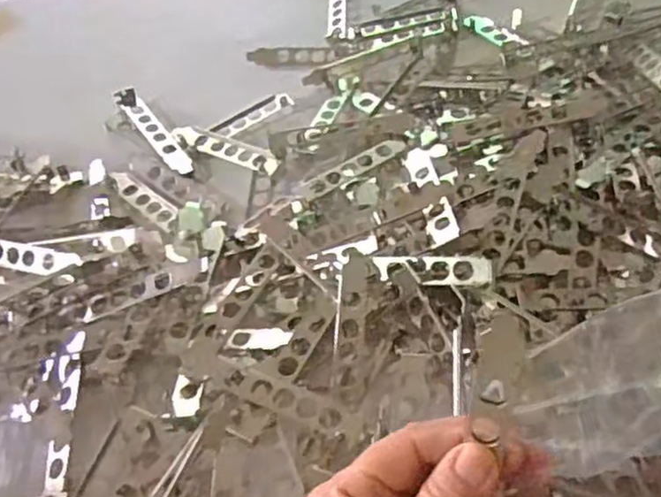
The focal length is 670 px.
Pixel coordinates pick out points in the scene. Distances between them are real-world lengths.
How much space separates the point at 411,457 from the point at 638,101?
0.385 meters

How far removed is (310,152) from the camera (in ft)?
1.852

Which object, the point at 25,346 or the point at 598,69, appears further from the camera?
the point at 598,69

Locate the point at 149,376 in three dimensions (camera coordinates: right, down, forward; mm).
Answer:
(-119, 85, 453)

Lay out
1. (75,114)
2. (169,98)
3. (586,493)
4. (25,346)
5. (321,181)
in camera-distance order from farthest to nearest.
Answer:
(75,114), (169,98), (321,181), (25,346), (586,493)

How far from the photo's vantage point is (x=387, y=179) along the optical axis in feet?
1.755

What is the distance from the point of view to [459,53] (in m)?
0.631

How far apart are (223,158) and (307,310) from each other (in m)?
0.186

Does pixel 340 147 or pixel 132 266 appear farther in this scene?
pixel 340 147

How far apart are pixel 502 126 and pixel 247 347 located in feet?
0.859

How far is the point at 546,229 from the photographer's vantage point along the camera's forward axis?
1.485ft

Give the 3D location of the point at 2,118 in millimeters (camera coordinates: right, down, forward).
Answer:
(-336, -133, 712)

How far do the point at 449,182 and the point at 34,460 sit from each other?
1.100 ft

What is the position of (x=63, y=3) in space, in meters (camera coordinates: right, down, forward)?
(-0.302, -0.277, 0.784)

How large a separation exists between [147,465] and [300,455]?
96mm

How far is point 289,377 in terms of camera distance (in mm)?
412

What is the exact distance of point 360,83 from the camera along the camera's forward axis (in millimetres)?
612

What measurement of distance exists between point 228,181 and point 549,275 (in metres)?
0.275

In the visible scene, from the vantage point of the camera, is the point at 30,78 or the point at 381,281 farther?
the point at 30,78

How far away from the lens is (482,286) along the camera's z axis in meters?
0.419

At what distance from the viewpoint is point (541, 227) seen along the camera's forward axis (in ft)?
1.485

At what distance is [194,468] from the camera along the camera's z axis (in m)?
0.394

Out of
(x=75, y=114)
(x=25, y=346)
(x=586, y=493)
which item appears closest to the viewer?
(x=586, y=493)
